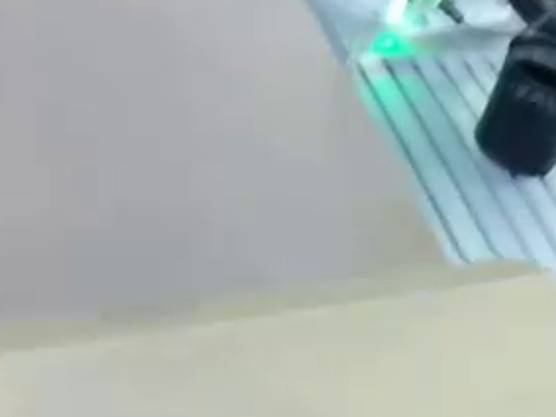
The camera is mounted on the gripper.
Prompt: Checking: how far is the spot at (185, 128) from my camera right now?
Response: Its depth is about 39 centimeters.

